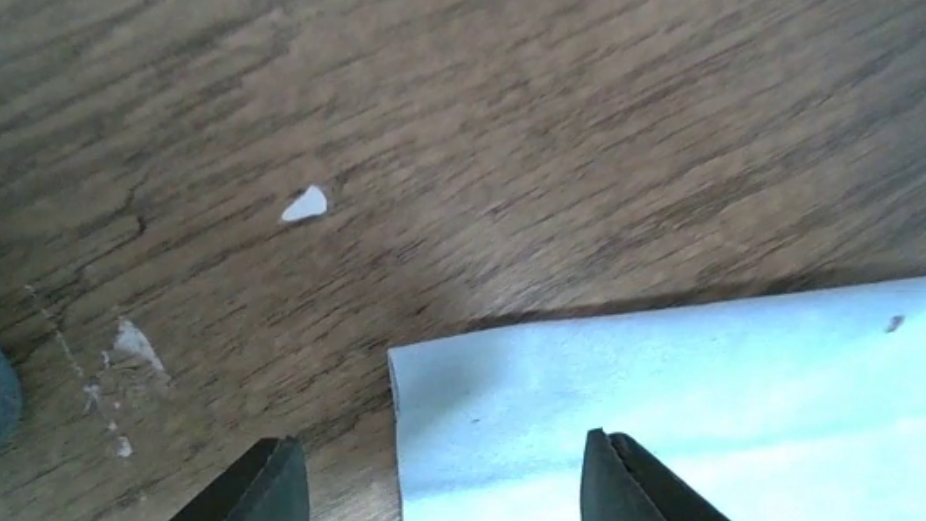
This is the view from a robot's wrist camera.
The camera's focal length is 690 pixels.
Relative to my fingers, the small light blue cloth seen at [829, 413] is on my right.
The fingertips would come level with the small light blue cloth seen at [829, 413] after a forward move of 3.6 centimeters.
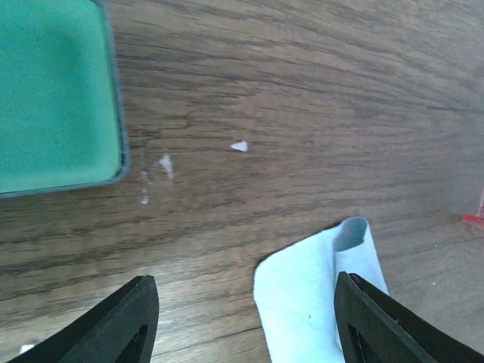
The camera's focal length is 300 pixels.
Relative to my fingers, the small light blue cloth seen at [295, 281] is on my right.
The fingertips would come level with the small light blue cloth seen at [295, 281] after a forward move of 5.2 centimeters.
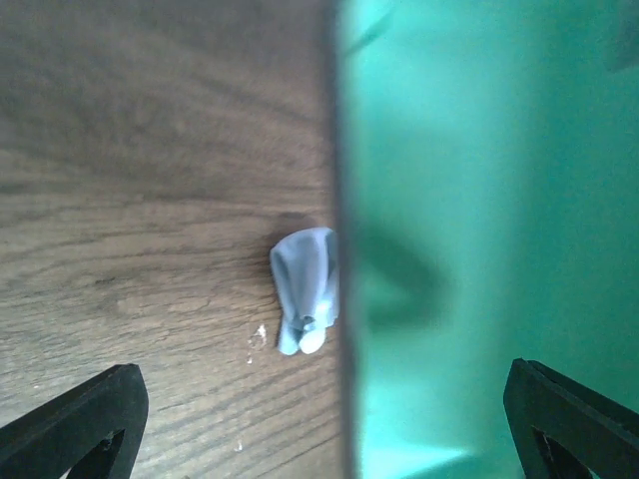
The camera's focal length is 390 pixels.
Relative to my fingers, the small light blue cloth seen at [305, 256] is on my left.
The fingertips would come level with the small light blue cloth seen at [305, 256] after a forward move of 13.8 centimeters.
